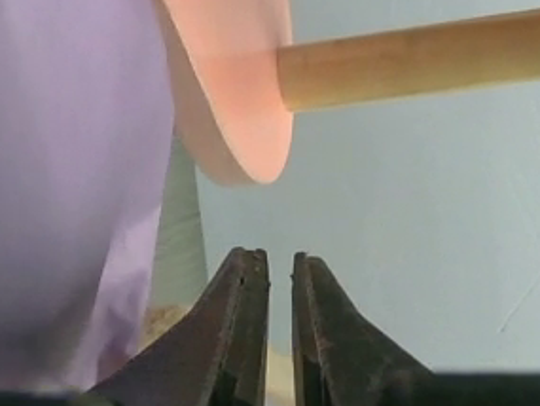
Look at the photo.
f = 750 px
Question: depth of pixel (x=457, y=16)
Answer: About 78.8 centimeters

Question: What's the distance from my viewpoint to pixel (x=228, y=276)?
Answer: About 12.7 centimeters

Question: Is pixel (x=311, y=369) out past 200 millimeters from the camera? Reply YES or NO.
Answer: NO

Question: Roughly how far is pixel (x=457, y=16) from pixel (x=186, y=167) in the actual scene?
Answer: About 33.3 centimeters

